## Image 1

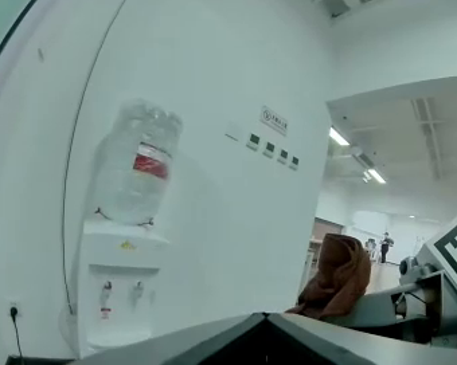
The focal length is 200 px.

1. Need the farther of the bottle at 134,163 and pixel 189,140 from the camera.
Pixel 189,140 is more distant.
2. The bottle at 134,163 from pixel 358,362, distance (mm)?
Roughly 748 mm in a straight line.
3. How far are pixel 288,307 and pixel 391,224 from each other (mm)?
They're about 4813 mm apart.
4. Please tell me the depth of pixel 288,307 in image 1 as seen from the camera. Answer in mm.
Somewhere near 1400 mm.
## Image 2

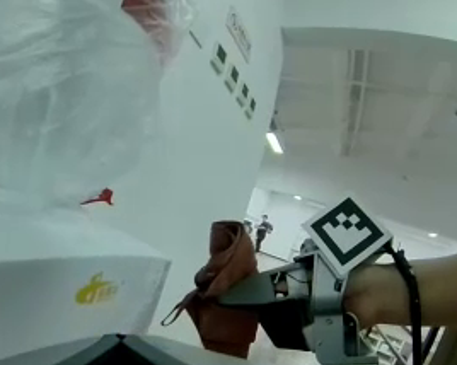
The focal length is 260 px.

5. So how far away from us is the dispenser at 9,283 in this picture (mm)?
About 102 mm.
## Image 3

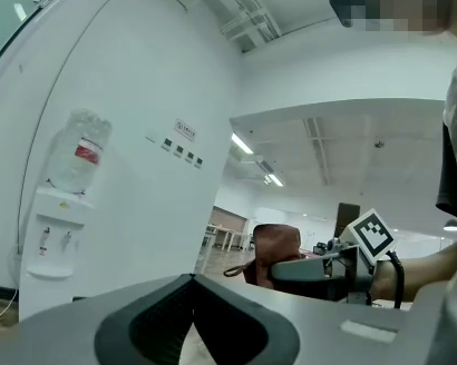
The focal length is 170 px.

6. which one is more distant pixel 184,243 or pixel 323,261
Pixel 184,243, it's more distant.
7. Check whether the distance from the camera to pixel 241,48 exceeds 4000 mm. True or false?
False.
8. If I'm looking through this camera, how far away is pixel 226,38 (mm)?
Roughly 1868 mm.
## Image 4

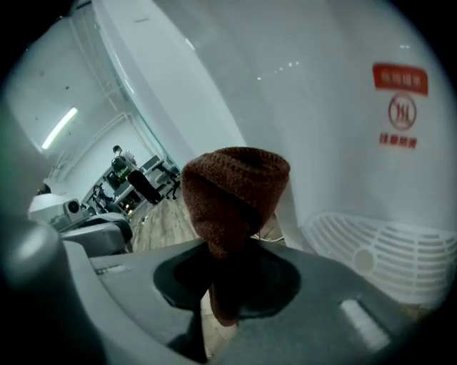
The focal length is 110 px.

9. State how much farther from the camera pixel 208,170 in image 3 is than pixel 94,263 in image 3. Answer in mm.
Around 854 mm, I think.
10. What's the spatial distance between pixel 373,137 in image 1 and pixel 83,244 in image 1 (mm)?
The distance is about 4590 mm.
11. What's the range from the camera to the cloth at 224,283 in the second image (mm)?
The cloth at 224,283 in the second image sits about 292 mm away.
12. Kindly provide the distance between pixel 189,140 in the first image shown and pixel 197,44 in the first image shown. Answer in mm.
Best guess: 545 mm.
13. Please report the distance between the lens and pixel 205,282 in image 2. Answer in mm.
I'd say 301 mm.
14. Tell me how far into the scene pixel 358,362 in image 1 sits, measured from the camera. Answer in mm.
Looks like 42 mm.
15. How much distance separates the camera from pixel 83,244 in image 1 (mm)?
553 mm.
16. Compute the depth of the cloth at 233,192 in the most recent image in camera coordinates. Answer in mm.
The cloth at 233,192 in the most recent image sits about 70 mm away.
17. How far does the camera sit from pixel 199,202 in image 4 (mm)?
74 mm.
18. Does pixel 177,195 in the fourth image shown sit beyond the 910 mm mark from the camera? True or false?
True.
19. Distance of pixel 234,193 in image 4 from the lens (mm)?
That's 71 mm.
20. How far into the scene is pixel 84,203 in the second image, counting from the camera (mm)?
I'd say 254 mm.
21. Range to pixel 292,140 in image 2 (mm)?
Its depth is about 5777 mm.
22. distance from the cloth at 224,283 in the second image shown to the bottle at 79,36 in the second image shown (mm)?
Best guess: 287 mm.
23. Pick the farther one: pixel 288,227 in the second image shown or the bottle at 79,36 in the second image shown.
I think pixel 288,227 in the second image shown.
